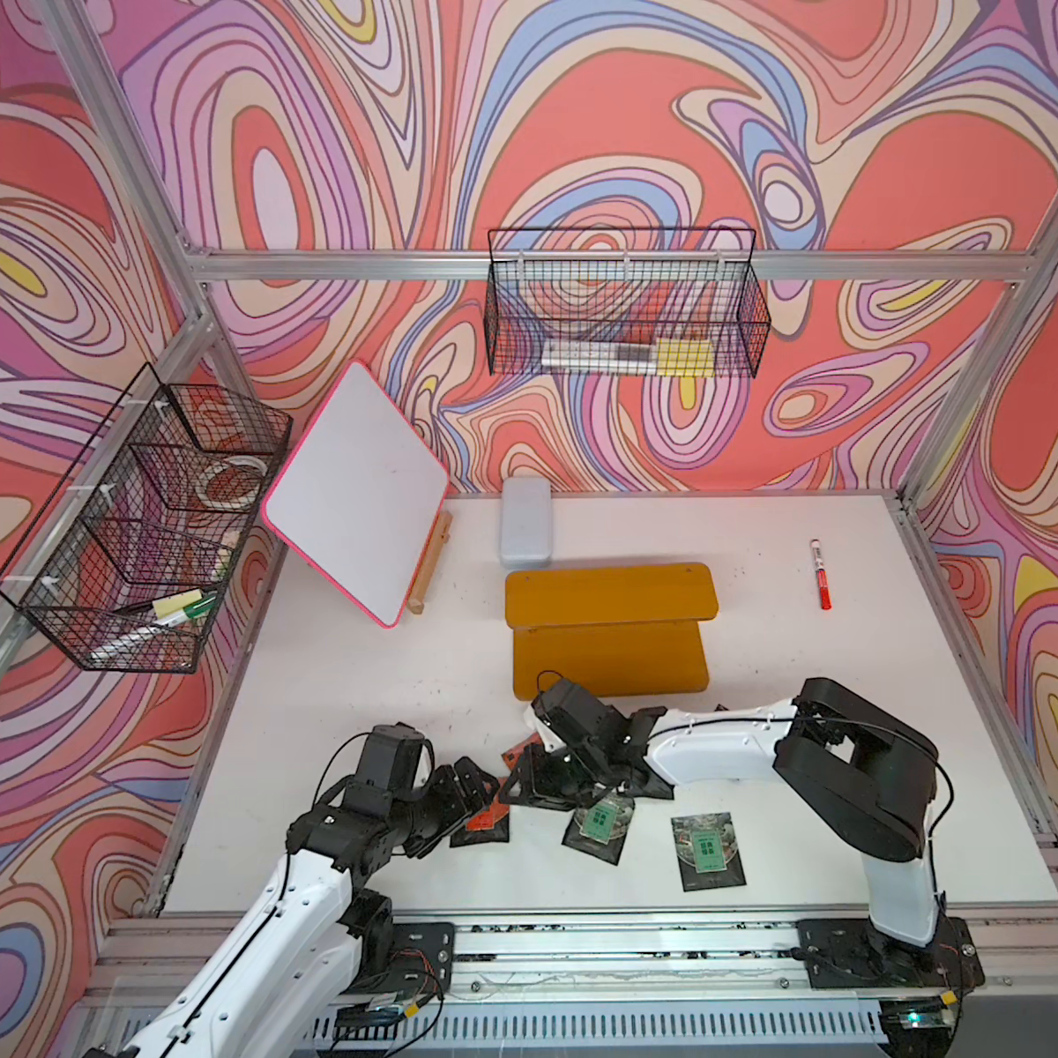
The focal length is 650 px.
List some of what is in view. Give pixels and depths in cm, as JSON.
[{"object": "yellow wooden two-tier shelf", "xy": [619, 630], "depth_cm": 102.7}, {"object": "wooden whiteboard stand", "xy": [441, 536], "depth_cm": 109.0}, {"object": "white plastic box", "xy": [525, 500], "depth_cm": 119.5}, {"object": "green tea bag large", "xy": [707, 853], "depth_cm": 82.1}, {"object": "green tea bag small", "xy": [599, 830], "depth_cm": 83.6}]
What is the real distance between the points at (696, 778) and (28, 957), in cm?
70.1
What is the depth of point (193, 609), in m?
0.73
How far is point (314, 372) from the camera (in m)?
1.06
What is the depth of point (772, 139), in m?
0.82
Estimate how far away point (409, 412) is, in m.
1.12
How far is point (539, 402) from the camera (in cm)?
111.0
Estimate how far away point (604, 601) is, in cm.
89.8
